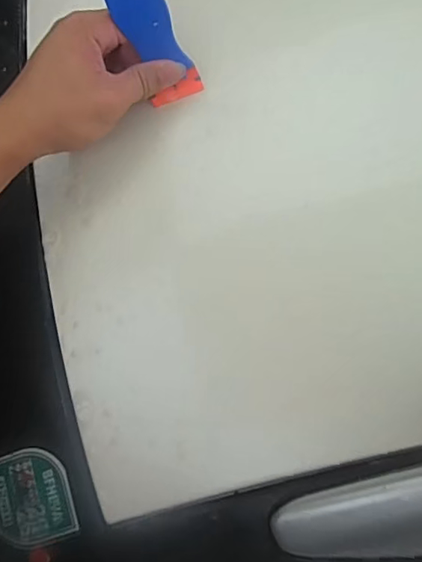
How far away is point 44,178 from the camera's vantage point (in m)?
0.386

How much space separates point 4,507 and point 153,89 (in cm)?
30.2

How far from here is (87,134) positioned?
1.058 ft

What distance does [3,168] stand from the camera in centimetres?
30.9

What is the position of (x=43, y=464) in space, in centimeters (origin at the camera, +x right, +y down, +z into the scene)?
(-11.3, 11.9, 35.2)

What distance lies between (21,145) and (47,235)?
0.086 meters

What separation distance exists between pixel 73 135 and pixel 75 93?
0.028 m

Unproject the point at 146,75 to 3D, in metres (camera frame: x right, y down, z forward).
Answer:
(-0.045, -0.142, 0.333)

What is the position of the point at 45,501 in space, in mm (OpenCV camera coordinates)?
(-110, 141, 350)

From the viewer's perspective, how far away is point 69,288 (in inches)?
14.14

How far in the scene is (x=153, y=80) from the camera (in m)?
0.337

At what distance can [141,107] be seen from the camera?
14.25 inches

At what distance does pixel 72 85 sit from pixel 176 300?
0.492m

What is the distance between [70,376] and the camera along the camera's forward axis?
1.139 feet

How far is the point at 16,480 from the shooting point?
357 millimetres

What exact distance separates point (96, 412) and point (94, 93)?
20.3 centimetres

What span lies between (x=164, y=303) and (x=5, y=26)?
1.353ft

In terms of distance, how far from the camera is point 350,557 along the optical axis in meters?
0.285
